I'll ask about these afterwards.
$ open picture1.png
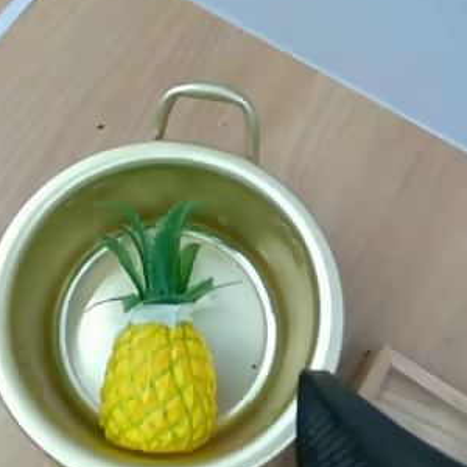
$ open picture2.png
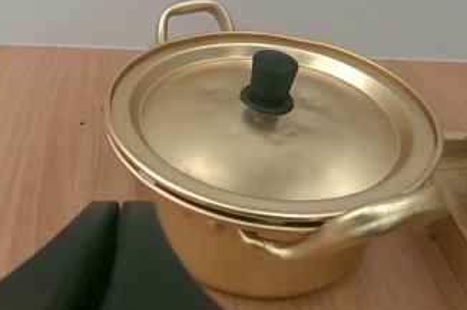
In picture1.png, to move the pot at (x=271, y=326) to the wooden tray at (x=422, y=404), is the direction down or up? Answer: down
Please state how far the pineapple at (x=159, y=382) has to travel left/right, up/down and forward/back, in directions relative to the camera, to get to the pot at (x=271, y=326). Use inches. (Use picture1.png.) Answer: 2.3 in to the right, 0.6 in up, 2.4 in forward
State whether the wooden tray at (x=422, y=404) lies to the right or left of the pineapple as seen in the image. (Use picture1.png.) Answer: right
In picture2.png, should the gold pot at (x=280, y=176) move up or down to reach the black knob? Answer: up
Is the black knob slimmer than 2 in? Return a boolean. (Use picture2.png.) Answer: true
